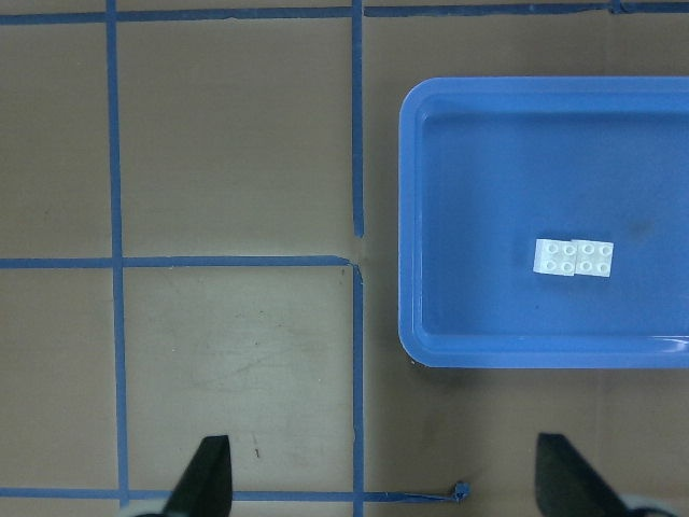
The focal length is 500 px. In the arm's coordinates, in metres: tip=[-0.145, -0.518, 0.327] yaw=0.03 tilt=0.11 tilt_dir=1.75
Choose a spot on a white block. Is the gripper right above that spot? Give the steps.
White block: pixel (556, 255)
Where the gripper would land: (368, 315)
Error right in the picture ≈ 0.175 m
Error up in the picture ≈ 0.056 m
Picture right, in the arm's axes = (cos(yaw), sin(yaw)) = (cos(0.03), sin(0.03)) = (1.000, 0.030)
Picture up, in the arm's axes = (-sin(yaw), cos(yaw)) = (-0.030, 1.000)
Move = error right · picture right + error up · picture up = 0.175 · (1.000, 0.030) + 0.056 · (-0.030, 1.000) = (0.173, 0.061) m
New position = tip + move = (-0.145, -0.518) + (0.173, 0.061) = (0.028, -0.457) m
Length of the move = √(0.173² + 0.061²) = 0.183 m
Lined up (within 0.02 m)? 0.183 ≥ 0.02, so no
